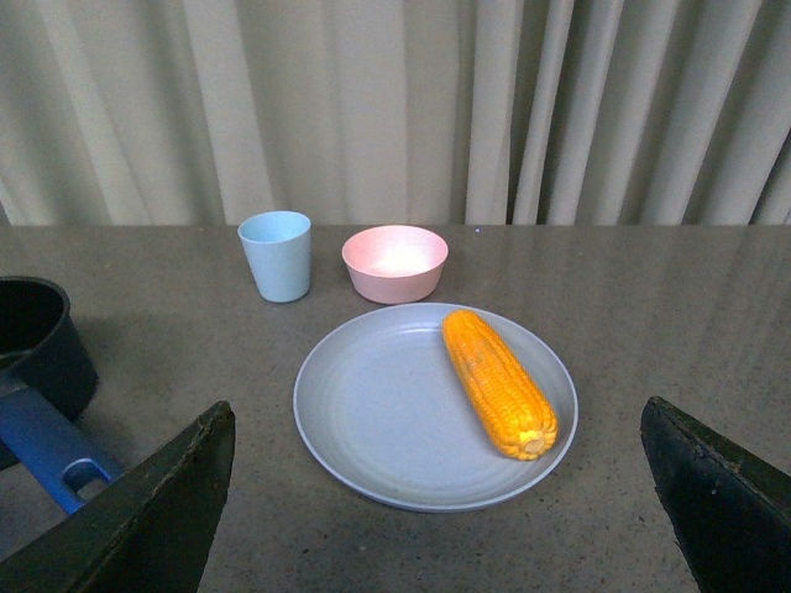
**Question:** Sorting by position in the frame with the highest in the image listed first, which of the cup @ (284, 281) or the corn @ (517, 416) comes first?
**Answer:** The cup.

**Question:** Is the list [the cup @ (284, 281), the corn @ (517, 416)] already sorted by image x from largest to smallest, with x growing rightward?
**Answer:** No.

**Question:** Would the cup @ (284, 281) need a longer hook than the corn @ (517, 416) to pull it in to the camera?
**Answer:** Yes.

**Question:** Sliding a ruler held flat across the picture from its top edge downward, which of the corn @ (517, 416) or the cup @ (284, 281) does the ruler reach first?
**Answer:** The cup.

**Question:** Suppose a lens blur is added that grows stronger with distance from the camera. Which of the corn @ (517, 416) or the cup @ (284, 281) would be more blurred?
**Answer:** The cup.

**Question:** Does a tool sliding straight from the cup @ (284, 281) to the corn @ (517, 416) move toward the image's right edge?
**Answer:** Yes.

